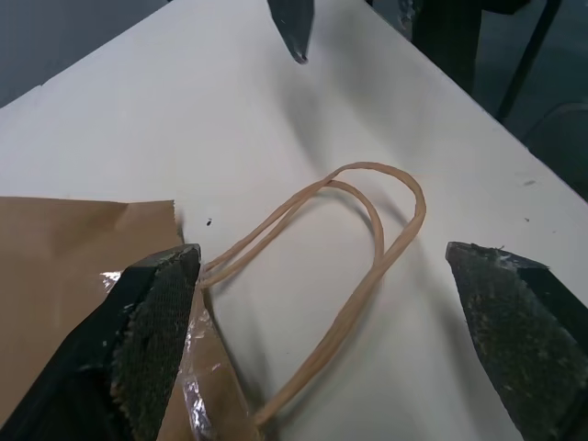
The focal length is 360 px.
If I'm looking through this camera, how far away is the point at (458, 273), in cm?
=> Around 10 centimetres.
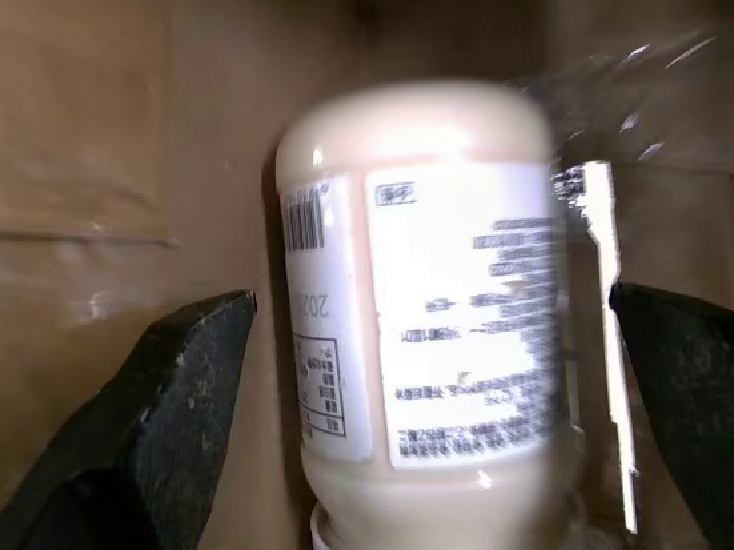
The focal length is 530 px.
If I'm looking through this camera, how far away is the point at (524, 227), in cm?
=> Around 9 centimetres.
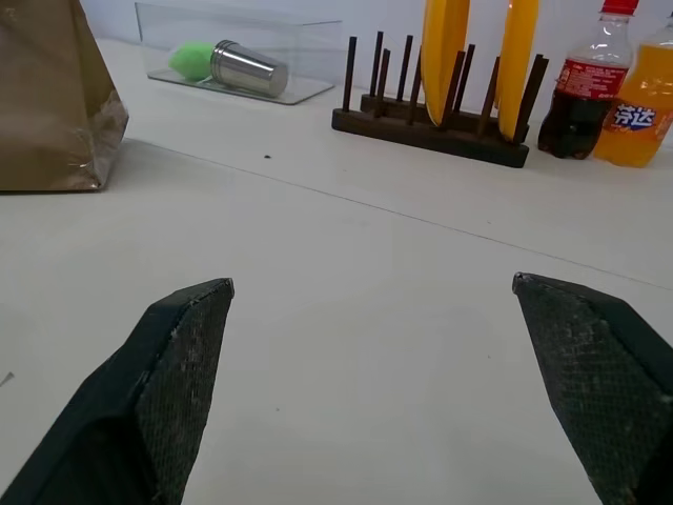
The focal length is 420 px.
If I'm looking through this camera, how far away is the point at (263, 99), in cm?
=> Around 53 centimetres.
